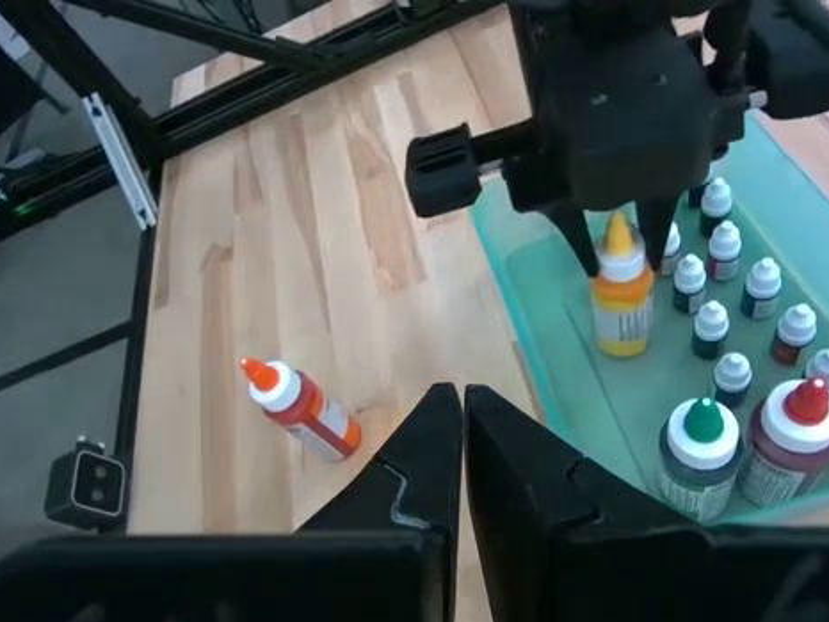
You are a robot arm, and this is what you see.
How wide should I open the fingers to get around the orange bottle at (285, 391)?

About 3.1 cm.

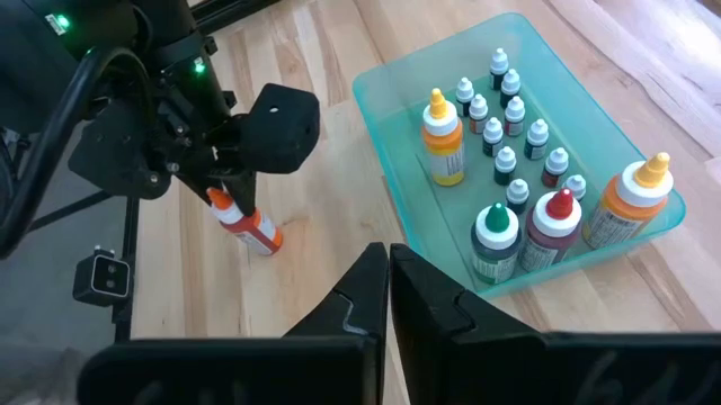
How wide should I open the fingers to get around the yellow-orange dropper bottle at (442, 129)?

About 3.2 cm.

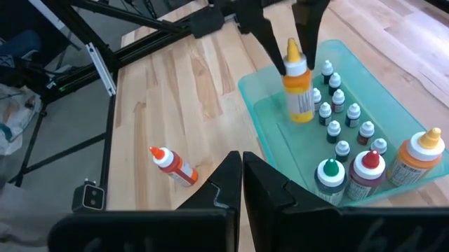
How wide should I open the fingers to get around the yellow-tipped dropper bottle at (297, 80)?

About 3.2 cm.

